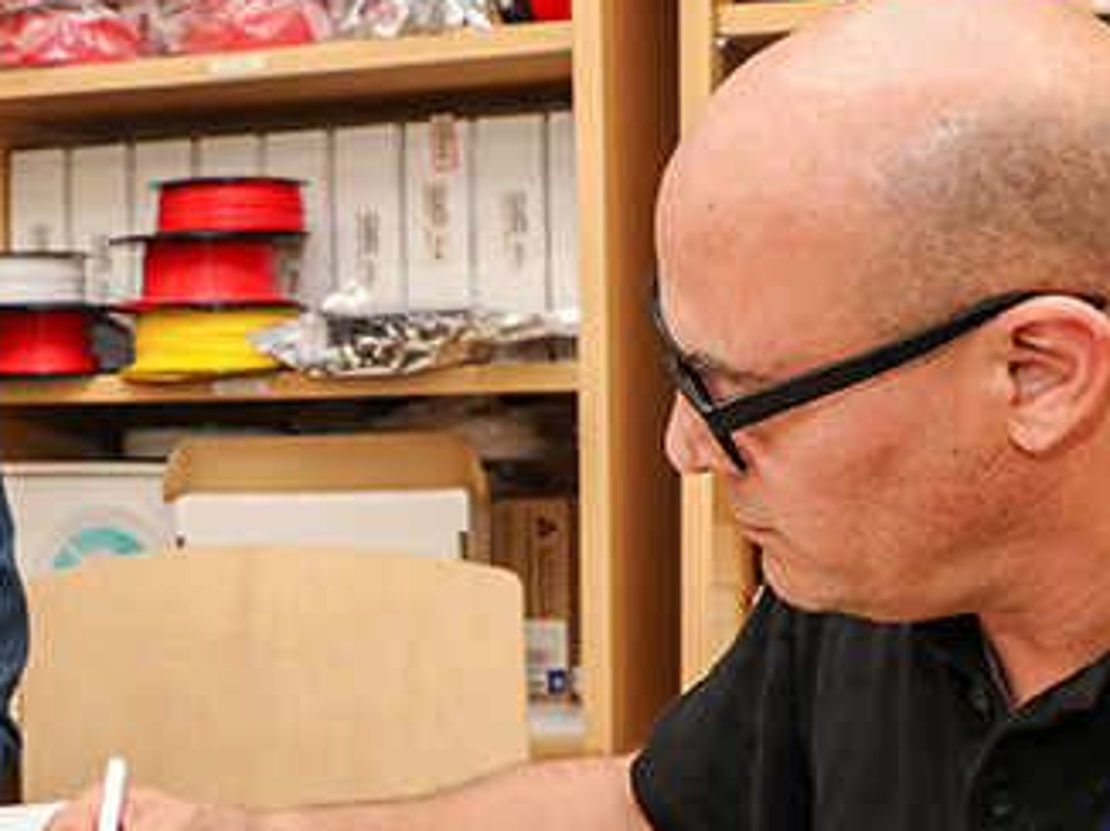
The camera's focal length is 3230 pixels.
What's the distance from my viewpoint to the white storage box near (331, 492)? (Unit: m) Round it.
~2.5 metres
